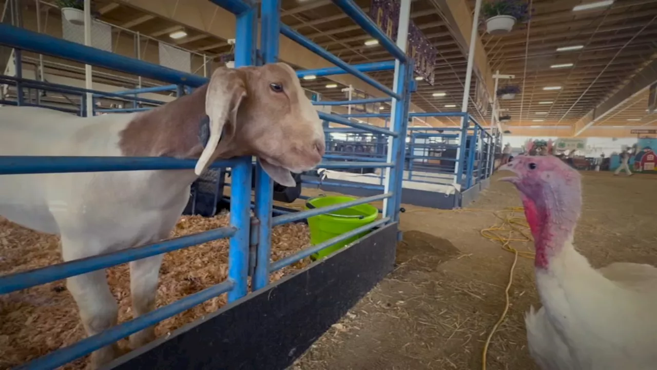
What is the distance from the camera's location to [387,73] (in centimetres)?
1268

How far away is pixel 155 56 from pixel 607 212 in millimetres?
12462

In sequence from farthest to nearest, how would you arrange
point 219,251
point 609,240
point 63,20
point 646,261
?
point 63,20
point 609,240
point 646,261
point 219,251

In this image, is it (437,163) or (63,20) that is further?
(437,163)

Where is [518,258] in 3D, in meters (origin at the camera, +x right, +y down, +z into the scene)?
(1.69, 0.65, 2.56)

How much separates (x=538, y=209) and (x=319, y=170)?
3.33 meters

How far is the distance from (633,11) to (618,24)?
0.74 m

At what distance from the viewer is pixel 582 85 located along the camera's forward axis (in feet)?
49.6

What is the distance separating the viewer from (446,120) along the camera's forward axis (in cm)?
2866

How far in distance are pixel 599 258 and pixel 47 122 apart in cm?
396

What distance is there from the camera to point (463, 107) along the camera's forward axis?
5.21 metres

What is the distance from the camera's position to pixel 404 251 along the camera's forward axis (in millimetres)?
2600

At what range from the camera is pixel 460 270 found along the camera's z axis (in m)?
2.27

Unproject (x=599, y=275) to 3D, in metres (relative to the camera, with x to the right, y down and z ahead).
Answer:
(0.92, 0.31, 0.98)

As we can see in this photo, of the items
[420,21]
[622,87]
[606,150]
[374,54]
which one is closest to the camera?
[420,21]

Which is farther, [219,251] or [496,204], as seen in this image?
[496,204]

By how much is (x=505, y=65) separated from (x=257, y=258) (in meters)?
14.3

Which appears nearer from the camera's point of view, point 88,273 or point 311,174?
point 88,273

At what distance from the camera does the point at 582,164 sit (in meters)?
20.0

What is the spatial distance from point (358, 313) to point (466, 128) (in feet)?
13.3

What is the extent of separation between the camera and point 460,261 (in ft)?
8.01

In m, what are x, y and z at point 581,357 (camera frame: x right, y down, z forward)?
(0.76, 0.51, 0.86)

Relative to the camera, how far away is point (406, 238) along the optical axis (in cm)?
295
